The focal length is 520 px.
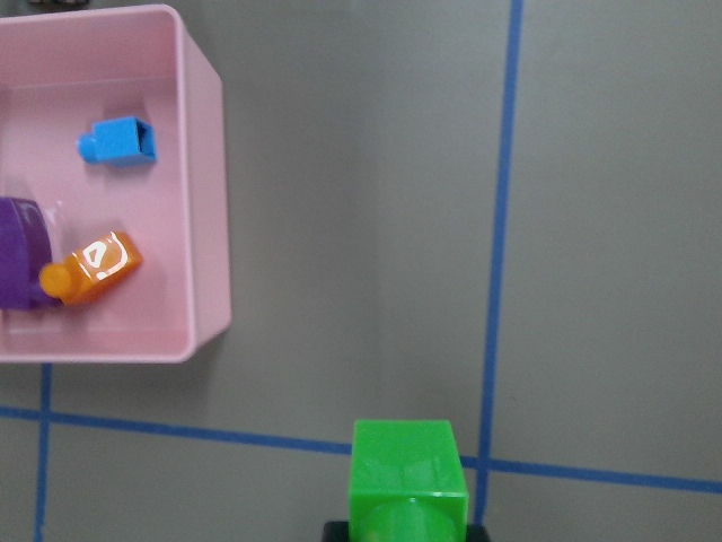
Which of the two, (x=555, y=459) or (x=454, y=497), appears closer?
(x=454, y=497)

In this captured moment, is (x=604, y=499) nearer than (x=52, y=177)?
Yes

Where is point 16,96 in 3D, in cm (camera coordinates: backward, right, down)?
(-47.5, -31.7, -15.8)

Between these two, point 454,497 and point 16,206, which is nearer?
point 454,497

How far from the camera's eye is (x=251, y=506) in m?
0.46

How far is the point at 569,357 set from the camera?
430mm

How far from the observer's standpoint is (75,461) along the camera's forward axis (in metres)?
0.47

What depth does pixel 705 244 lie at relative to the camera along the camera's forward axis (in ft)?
1.38

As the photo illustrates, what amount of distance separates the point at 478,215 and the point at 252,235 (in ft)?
0.64

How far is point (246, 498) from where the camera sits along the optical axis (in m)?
0.46

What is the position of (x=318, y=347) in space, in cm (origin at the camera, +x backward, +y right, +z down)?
(-45.0, -3.8, 6.7)

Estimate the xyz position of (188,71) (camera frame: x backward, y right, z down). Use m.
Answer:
(-0.371, -0.123, -0.141)

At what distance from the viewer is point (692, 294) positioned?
16.57 inches

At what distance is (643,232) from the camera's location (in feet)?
1.39

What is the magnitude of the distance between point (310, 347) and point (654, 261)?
0.29 m

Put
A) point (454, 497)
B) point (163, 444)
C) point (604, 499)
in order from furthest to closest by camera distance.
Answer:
point (163, 444) → point (604, 499) → point (454, 497)

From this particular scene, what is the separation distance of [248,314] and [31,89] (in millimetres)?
287

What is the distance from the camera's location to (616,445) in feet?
1.40

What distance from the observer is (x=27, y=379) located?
47.6 cm

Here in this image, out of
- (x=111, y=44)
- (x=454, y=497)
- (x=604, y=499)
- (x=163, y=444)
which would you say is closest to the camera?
(x=454, y=497)

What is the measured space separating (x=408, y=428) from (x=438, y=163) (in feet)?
0.98

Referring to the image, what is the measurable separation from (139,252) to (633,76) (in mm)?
445

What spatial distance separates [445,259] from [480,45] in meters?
0.18
